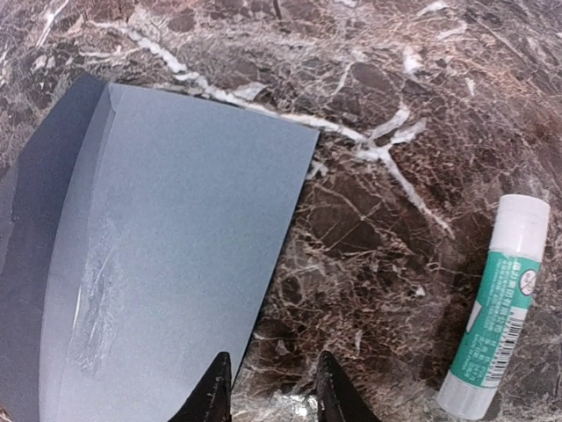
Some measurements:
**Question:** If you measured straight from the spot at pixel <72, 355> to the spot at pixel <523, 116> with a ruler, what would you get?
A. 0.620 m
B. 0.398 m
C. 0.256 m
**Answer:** C. 0.256 m

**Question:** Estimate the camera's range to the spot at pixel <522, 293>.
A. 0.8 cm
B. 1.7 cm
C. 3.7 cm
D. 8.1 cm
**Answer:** D. 8.1 cm

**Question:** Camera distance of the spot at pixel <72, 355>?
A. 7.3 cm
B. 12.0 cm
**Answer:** B. 12.0 cm

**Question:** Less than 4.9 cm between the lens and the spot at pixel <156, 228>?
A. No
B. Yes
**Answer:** A. No

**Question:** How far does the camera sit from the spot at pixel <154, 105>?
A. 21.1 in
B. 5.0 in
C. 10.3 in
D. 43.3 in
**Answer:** B. 5.0 in

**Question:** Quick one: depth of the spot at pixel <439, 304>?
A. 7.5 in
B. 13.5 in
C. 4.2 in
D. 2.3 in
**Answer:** C. 4.2 in

